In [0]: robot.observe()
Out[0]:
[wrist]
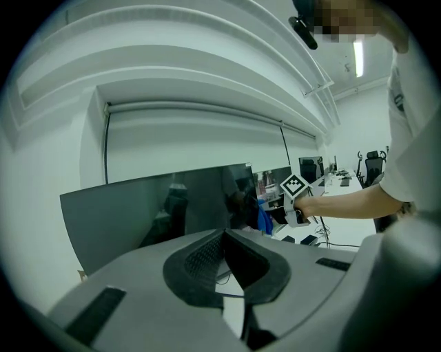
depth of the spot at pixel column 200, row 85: 21.2 inches
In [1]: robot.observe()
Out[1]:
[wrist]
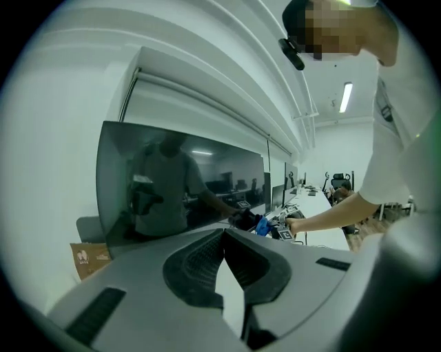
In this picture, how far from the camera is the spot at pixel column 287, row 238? 13.1 inches
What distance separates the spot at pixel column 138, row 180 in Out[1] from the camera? 7.2 inches
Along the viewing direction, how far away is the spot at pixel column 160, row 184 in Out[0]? 9.4 inches
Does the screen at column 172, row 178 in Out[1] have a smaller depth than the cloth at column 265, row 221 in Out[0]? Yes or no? yes
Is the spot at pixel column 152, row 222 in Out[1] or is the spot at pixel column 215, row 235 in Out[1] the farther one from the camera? the spot at pixel column 152, row 222 in Out[1]
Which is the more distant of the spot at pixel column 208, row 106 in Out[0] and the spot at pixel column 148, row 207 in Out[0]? the spot at pixel column 208, row 106 in Out[0]
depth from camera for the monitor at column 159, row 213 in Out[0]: 9.1 inches
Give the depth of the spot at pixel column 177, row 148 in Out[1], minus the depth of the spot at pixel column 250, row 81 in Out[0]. -17.7 inches
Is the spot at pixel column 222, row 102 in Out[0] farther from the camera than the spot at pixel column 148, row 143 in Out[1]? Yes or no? yes
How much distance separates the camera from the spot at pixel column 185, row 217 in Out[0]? 10.2 inches
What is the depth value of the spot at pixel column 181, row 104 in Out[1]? 24.4 inches
